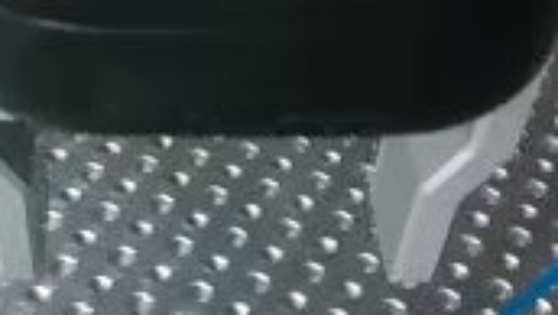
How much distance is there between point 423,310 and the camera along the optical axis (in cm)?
32.7

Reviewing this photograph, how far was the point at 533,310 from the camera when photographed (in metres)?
0.338

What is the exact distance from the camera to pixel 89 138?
1.155ft

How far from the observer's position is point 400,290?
33.1cm

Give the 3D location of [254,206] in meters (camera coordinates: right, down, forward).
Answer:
(-0.008, 0.017, 0.346)

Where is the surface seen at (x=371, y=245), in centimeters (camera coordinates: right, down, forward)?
(3.1, 3.0, 34.3)

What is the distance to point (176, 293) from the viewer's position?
1.018ft

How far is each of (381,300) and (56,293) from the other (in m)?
0.105

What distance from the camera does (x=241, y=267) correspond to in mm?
324

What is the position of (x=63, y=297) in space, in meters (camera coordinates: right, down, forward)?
(-0.067, 0.043, 0.299)

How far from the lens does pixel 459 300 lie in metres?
0.334

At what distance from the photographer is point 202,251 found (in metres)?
0.325

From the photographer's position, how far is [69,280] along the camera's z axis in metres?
0.304
